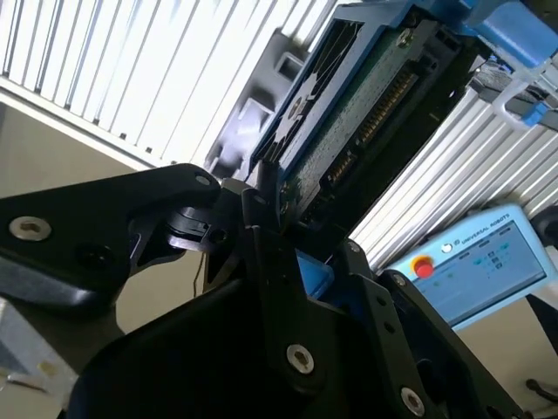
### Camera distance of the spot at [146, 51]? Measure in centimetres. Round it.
44 cm

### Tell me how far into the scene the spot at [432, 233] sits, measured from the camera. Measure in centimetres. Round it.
58 cm

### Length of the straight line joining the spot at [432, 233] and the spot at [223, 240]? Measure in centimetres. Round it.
54 cm

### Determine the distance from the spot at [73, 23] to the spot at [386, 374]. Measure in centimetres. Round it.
52 cm

